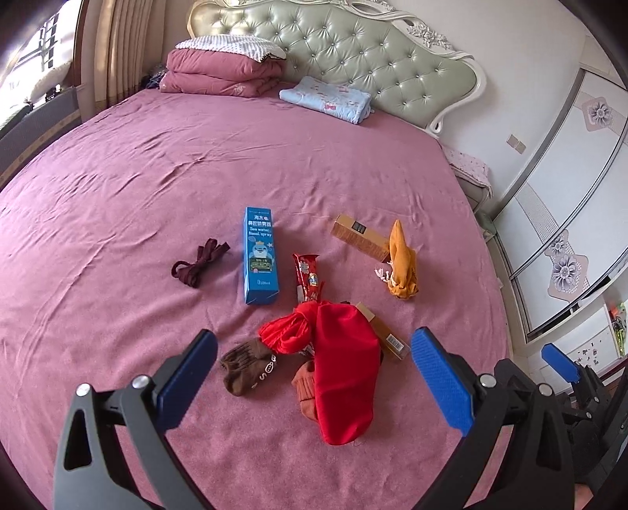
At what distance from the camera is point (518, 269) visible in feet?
4.37

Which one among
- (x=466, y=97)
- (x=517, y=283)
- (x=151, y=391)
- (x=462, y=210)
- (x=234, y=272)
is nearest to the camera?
(x=151, y=391)

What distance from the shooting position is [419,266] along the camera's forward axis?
1.717 feet

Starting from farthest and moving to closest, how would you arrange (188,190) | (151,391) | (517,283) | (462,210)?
(517,283) → (462,210) → (188,190) → (151,391)

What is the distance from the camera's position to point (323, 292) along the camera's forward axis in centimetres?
41.8

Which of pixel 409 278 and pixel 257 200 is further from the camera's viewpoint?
pixel 257 200

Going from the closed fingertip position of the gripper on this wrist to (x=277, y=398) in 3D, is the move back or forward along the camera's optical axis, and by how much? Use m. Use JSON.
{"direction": "forward", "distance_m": 0.164}

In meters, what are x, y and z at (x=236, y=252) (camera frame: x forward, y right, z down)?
(0.422, -0.141, -0.020)

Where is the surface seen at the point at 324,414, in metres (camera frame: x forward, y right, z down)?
(0.254, 0.012, 0.185)

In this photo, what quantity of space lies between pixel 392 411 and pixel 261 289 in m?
0.28

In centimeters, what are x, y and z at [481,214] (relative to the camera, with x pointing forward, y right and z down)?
(171.7, 146.1, -43.6)

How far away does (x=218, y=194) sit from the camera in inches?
19.76

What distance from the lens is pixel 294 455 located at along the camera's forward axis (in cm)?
24.7

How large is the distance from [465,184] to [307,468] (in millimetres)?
1722

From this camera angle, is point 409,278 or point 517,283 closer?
point 409,278

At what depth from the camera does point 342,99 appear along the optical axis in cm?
112.6

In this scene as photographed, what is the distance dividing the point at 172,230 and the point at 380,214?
1.628 feet

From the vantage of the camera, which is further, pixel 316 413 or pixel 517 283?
pixel 517 283

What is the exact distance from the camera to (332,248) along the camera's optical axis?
48.3cm

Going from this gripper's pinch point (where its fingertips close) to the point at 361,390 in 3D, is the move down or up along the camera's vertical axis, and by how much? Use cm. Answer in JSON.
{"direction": "down", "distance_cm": 13.7}

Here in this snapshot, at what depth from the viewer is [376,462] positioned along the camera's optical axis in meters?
0.26

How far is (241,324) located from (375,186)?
22.17 inches

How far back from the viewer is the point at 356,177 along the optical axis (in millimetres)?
694

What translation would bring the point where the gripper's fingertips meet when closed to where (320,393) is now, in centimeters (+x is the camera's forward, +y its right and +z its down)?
(13.6, 0.7, 12.4)

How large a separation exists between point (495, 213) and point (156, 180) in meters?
2.40

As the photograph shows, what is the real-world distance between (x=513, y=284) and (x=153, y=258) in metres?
2.05

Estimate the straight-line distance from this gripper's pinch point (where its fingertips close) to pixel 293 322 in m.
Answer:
0.19
